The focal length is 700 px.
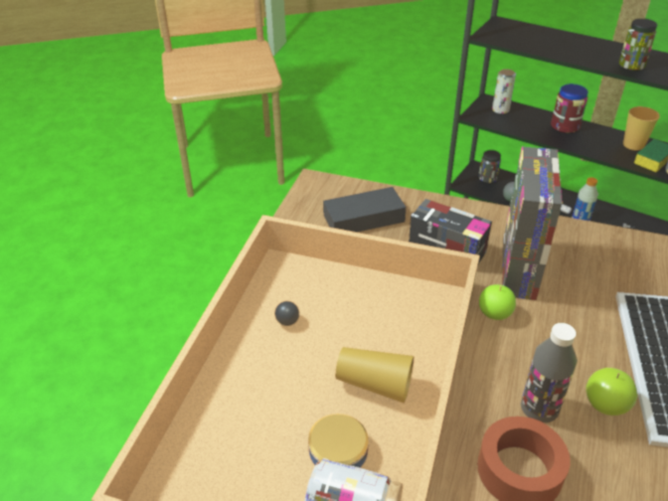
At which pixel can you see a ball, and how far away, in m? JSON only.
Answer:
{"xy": [286, 313], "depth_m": 1.156}

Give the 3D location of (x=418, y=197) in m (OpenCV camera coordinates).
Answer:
(0.177, -0.111, 1.459)

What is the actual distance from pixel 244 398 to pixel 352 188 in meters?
0.576

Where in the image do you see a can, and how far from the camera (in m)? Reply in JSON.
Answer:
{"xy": [338, 440], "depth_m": 0.975}

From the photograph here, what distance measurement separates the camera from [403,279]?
4.163 ft

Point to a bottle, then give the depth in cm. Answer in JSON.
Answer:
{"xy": [550, 375], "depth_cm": 97.3}

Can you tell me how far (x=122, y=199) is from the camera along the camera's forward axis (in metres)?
2.835

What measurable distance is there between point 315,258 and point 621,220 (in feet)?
4.456

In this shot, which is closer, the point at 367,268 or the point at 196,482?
the point at 196,482

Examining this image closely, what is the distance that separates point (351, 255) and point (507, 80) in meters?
1.153

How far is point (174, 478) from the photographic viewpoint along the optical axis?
3.178 ft

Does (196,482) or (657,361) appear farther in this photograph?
(657,361)

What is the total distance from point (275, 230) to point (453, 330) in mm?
374

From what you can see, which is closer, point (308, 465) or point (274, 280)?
point (308, 465)

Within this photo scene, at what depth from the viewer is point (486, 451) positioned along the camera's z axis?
0.951 m

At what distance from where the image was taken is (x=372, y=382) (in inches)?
40.81

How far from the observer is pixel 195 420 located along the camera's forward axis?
1.040 metres

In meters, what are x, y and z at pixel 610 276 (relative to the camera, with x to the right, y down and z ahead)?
(0.499, 0.048, 1.277)

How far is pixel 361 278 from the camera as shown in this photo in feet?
4.171

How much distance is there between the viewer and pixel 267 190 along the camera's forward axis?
9.430 ft
